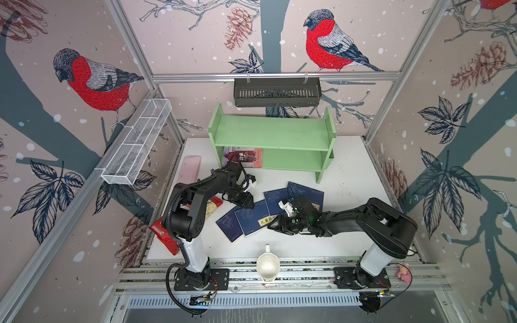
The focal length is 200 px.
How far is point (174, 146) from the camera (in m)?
1.236
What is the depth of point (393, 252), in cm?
46.4
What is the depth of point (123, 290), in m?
0.730
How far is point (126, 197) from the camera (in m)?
0.800
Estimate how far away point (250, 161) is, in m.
0.952
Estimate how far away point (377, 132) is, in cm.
118.3
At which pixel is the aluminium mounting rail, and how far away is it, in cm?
(404, 277), 72.9 cm
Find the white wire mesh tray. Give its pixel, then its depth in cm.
(129, 155), 74.4 cm
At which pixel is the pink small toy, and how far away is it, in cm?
(403, 272), 73.8 cm
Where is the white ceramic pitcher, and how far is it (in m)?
(268, 264), 0.766 m
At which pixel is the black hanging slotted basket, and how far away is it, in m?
(248, 91), 0.953 m
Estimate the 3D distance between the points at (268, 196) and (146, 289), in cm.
59.8
